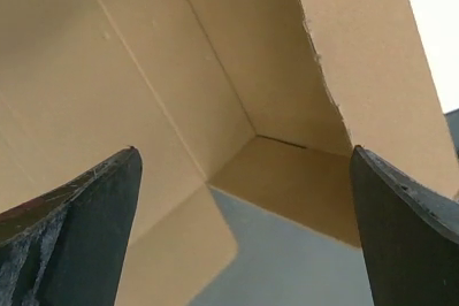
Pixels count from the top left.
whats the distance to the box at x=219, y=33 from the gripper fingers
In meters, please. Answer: Measured from the fingertips, the box at x=219, y=33 is 0.194 meters away.
